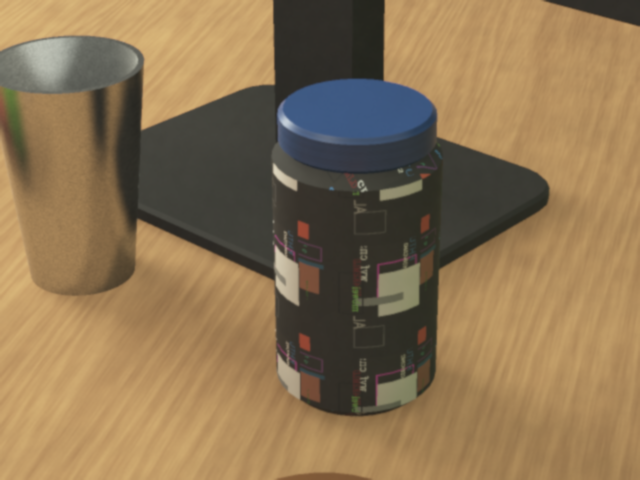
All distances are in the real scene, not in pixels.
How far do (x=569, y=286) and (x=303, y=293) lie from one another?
174mm

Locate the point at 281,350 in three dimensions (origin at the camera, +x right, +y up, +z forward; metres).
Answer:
(-0.016, -0.046, 0.650)

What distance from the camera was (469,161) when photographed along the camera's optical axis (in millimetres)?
843

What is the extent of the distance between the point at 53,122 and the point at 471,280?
0.696 ft

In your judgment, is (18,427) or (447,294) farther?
(447,294)

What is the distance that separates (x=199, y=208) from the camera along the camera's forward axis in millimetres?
795

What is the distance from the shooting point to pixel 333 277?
0.611m

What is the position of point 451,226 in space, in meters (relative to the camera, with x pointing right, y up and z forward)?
(0.065, 0.007, 0.776)

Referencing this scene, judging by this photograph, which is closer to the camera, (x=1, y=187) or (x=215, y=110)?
(x=1, y=187)

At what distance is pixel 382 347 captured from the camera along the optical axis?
0.626 meters

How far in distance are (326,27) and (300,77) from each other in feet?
0.122

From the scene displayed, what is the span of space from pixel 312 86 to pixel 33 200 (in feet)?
0.517

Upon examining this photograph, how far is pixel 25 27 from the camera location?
1060 millimetres

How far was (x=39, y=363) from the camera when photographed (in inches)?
26.97

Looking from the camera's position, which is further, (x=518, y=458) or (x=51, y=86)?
(x=51, y=86)

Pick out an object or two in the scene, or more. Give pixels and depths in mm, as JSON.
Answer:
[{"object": "jar", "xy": [356, 245], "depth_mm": 603}]

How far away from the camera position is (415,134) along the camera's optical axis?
59.3 cm

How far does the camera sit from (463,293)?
0.737 metres
